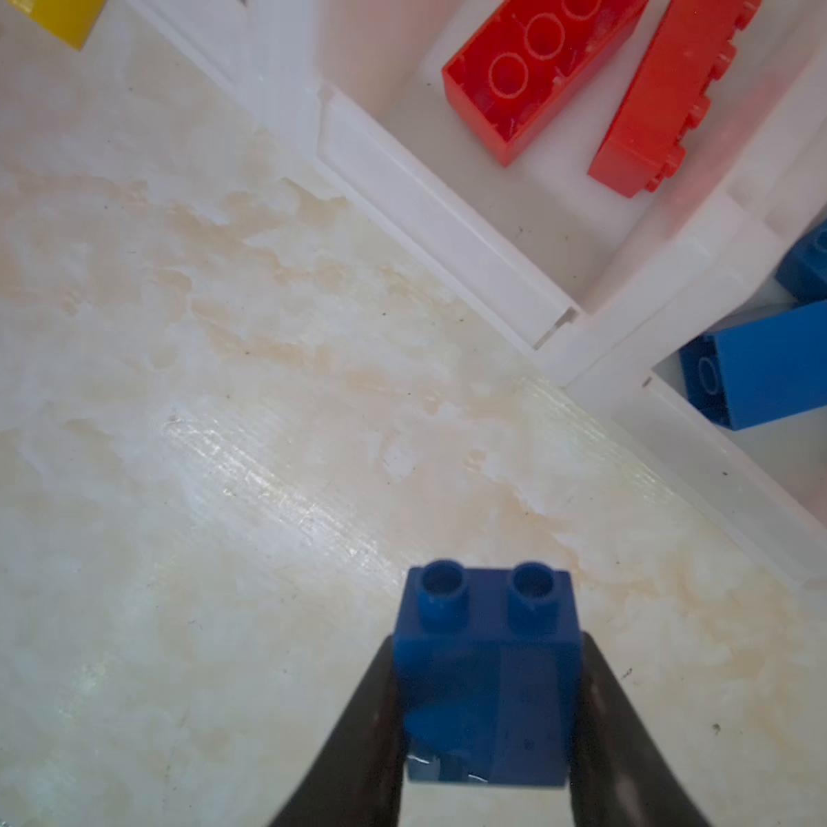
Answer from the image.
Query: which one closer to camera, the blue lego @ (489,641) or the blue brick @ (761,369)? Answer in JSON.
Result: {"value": "blue lego"}
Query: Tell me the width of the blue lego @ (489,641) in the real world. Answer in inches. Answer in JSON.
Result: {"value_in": 1.2}
